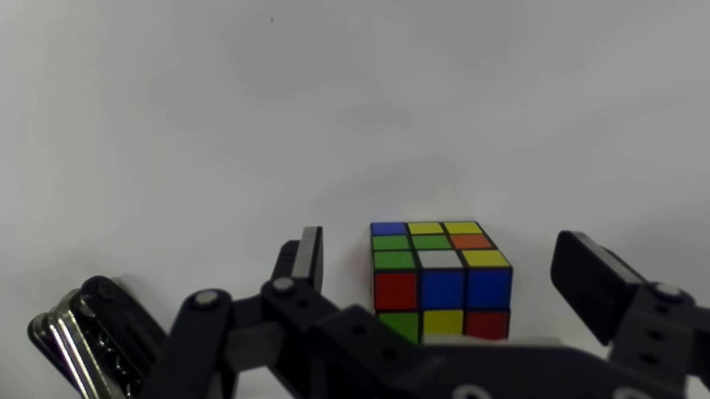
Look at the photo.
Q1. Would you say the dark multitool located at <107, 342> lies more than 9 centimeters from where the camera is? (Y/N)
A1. Y

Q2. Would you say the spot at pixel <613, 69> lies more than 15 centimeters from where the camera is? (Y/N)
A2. Y

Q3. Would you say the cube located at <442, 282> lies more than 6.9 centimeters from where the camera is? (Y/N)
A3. Y

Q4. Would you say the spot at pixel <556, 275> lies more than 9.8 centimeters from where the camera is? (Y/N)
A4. Y

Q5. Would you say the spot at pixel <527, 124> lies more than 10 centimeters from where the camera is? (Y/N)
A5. Y

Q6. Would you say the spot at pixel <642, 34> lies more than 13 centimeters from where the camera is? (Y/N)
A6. Y

